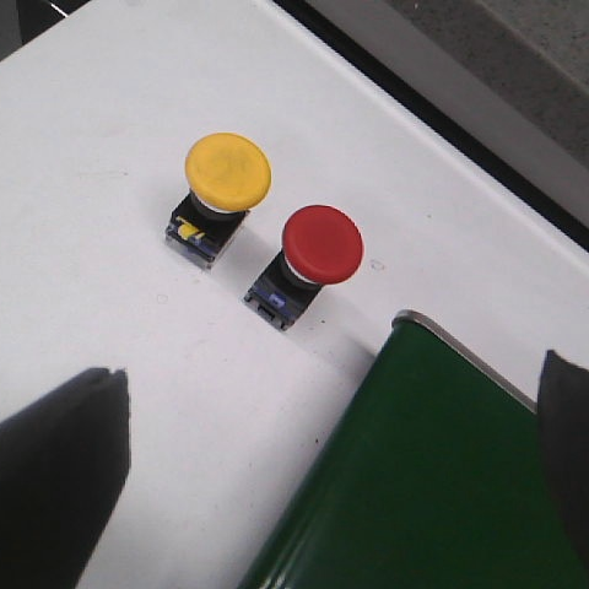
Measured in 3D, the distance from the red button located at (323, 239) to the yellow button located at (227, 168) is 2.1in.
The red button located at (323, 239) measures 1.5in across.
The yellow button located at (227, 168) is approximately 1.5in in width.
